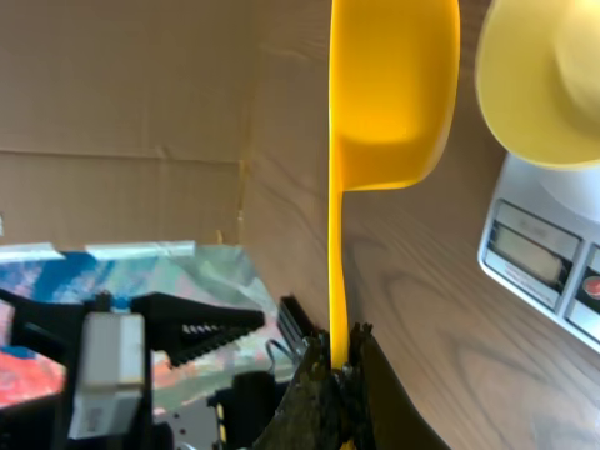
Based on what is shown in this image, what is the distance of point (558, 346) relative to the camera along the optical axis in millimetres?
265

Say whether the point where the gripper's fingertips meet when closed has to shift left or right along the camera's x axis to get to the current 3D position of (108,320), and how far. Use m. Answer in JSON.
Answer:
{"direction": "left", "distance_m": 0.093}

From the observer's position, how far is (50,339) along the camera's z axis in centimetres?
18.8

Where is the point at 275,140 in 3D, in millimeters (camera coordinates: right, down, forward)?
(-44, -160, 775)

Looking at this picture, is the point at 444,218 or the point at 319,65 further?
the point at 319,65

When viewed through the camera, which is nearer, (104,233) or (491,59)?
(491,59)

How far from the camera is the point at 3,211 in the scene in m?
0.827

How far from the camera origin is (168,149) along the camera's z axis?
0.883 metres

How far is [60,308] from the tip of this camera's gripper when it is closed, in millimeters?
152

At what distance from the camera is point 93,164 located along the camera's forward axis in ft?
2.771

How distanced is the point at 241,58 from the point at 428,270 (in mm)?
652

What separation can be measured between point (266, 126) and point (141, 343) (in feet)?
2.235

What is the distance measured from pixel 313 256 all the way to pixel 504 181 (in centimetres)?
38.0

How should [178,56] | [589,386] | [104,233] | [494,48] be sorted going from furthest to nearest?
1. [104,233]
2. [178,56]
3. [589,386]
4. [494,48]

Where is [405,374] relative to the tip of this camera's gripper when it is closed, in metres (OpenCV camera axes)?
(0.105, 0.123, 0.326)

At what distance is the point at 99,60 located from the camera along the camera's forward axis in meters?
0.767

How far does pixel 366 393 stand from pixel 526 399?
29.2cm

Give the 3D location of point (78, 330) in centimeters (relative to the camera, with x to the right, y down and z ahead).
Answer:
(-9.6, 4.6, 18.4)

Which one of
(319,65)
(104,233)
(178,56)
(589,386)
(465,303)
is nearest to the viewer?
(589,386)

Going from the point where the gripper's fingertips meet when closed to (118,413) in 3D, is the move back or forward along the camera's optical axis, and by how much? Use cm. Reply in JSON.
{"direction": "forward", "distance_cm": 8.9}

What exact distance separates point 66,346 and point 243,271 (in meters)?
0.906

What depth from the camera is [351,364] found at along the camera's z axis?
81 mm

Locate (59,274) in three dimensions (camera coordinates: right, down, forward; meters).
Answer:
(-0.523, 0.108, 0.924)

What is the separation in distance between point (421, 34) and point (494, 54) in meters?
0.156

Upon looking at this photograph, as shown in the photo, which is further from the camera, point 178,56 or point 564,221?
point 178,56

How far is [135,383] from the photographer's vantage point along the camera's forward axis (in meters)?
0.175

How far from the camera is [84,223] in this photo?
2.920ft
